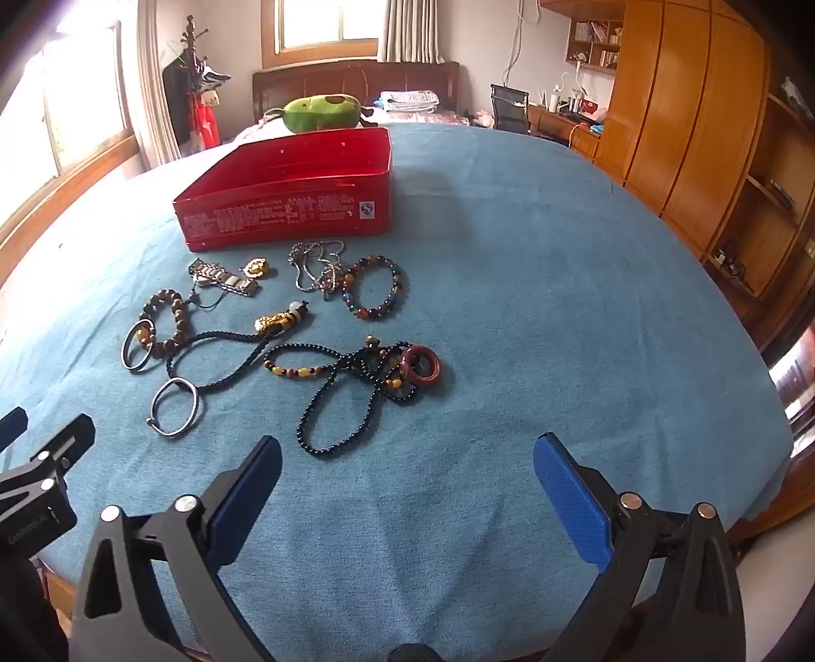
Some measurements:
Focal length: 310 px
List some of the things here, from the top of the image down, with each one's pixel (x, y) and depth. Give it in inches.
- black office chair: [510, 105], 66.0 in
- green plush toy: [321, 112], 20.9 in
- red box: [335, 183], 10.2 in
- gold pendant: [256, 268], 10.4 in
- colorful bead bracelet: [355, 271], 10.7 in
- silver chain necklace: [329, 280], 10.3 in
- gold pendant: [263, 325], 9.0 in
- brown bead bracelet: [145, 336], 8.4 in
- reddish-brown ring: [405, 369], 7.9 in
- black cord necklace: [394, 372], 8.2 in

